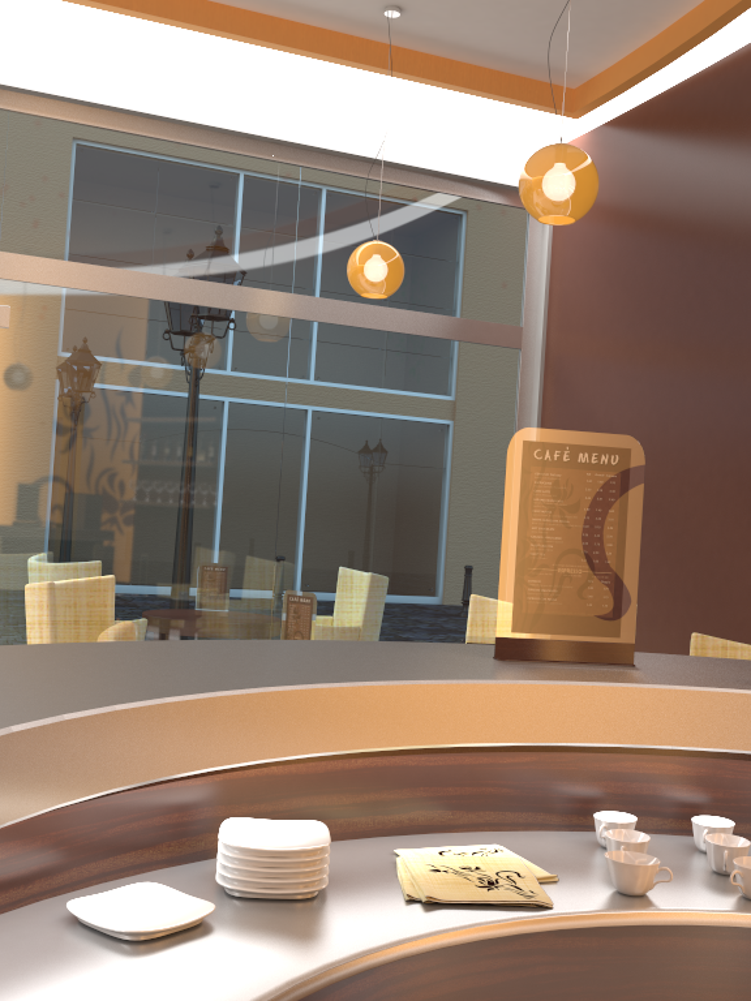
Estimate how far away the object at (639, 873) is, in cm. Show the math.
Edge pixels: (608, 870), (673, 877)
True size ~ 9.4 cm
Size in pixels = sqrt((673 - 608)**2 + (877 - 870)**2) = 65 px
Focal length ~ 1160 px
Distance = focal length * true size / size in pixels = 1160 * 9.4 / 65 = 167.8 cm
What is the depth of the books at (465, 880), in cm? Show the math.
Edge pixels: (399, 877), (539, 883)
True size ~ 19.9 cm
Size in pixels = sqrt((539 - 399)**2 + (883 - 877)**2) = 140 px
Distance = focal length * true size / size in pixels = 1160 * 19.9 / 140 = 164.9 cm
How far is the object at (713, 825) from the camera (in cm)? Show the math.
Edge pixels: (691, 826), (734, 826)
True size ~ 7.1 cm
Size in pixels = 734 - 691 = 43 px
Distance = focal length * true size / size in pixels = 1160 * 7.1 / 43 = 191.5 cm
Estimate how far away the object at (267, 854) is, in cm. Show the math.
Edge pixels: (217, 854), (329, 856)
True size ~ 15.3 cm
Size in pixels = sqrt((329 - 217)**2 + (856 - 854)**2) = 112 px
Distance = focal length * true size / size in pixels = 1160 * 15.3 / 112 = 158.5 cm
